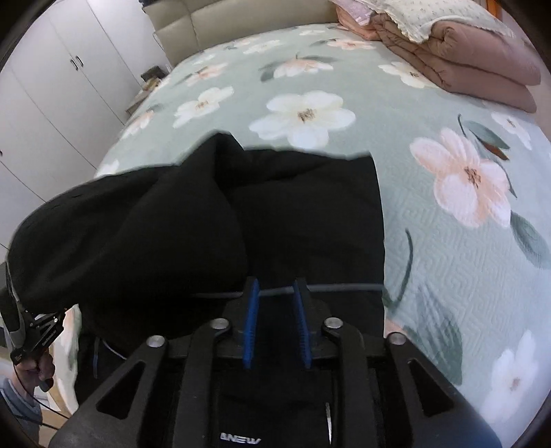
* **farther item, the spot at pixel (438, 297) vs the spot at pixel (172, 154):** The spot at pixel (172, 154)
* **the spot at pixel (157, 75) depth from viewpoint:** 122.9 cm
* **the spot at pixel (209, 104) depth:** 50.1 cm
* **the spot at pixel (172, 154) ↔ the spot at pixel (355, 186) distance:** 40.0 cm
* **the spot at pixel (436, 125) depth value:** 29.1 cm
